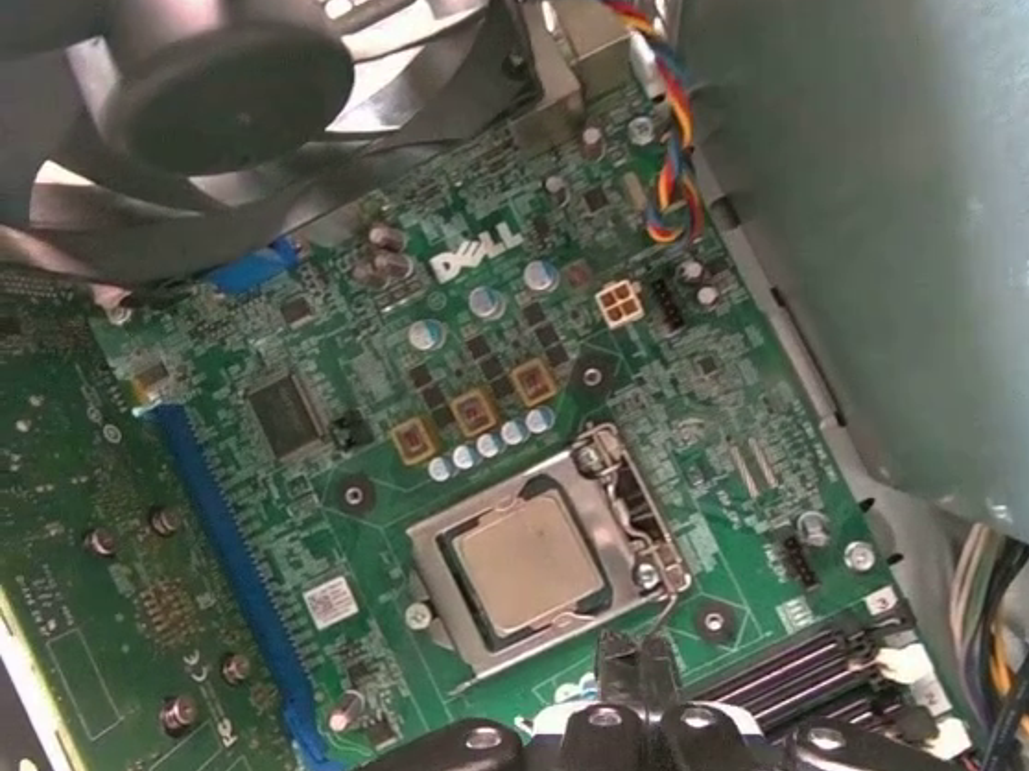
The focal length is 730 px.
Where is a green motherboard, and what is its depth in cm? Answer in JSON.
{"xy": [482, 366], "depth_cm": 20.6}
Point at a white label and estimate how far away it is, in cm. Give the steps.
Pixel: (329, 602)
Edge pixels: (309, 612), (351, 593)
Apparent size = sqrt((351 - 309)^2 + (612 - 593)^2) = 46 px
Real size ≈ 1.3 cm
Distance = focal length * real size / apparent size = 730 * 1.3 / 46 = 20.6 cm
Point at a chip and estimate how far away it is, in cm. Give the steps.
Pixel: (281, 404)
Edge pixels: (269, 384), (302, 450)
Apparent size = sqrt((302 - 269)^2 + (450 - 384)^2) = 74 px
Real size ≈ 2.1 cm
Distance = focal length * real size / apparent size = 730 * 2.1 / 74 = 20.7 cm
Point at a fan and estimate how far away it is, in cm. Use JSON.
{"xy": [190, 109], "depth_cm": 10.2}
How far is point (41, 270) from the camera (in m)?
0.123
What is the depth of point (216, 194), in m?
0.144
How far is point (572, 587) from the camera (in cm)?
19.7
